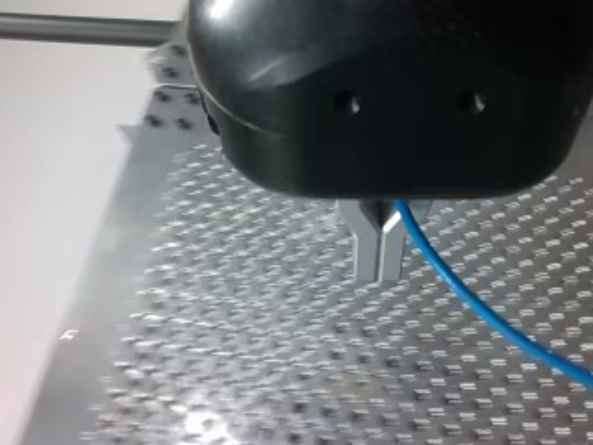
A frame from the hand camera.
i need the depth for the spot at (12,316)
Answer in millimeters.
458

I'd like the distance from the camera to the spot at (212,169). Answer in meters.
0.499

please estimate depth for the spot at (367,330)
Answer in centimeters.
40.6

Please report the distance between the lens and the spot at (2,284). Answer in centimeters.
47.4

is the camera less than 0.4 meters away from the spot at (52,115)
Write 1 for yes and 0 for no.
0

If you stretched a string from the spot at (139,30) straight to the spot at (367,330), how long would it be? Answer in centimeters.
44.2

